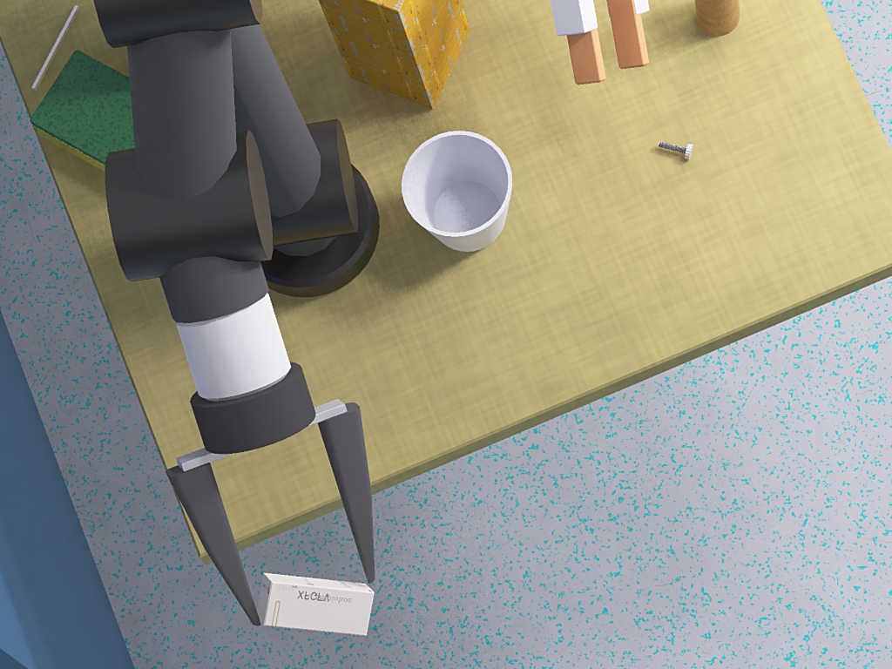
**Question:** From the camera's point of view, which is nearer: point (246, 335) or the cup seen at (458, 189)? Reply in plain English.
**Answer:** Point (246, 335).

**Question:** Point (178, 113): more than 2.8 ft from the lens or not? True or false?
**Answer:** true

**Question:** Which is the more distant of the bolt seen at (679, 149) and point (663, 548)? Reply in plain English.
**Answer:** Farther: point (663, 548)

**Question:** How far into the scene is the box seen at (314, 604), counting from the camera? Answer in feet. Roughly is fine. Reply in plain English.
**Answer:** It's roughly 7 ft from the lens.

**Question:** Quick one: point (294, 221) nearer the lens than point (392, 614)? True or false?
**Answer:** true

**Question:** What's the distance from my viewpoint to point (483, 206)? Answer in feet. Roughly is fine. Reply in plain English.
**Answer:** I'd estimate 8 ft.

**Question:** What's the depth of point (497, 213) in this frame? Answer in feet. Roughly is fine. Reply in plain English.
**Answer:** Maybe 8 ft.

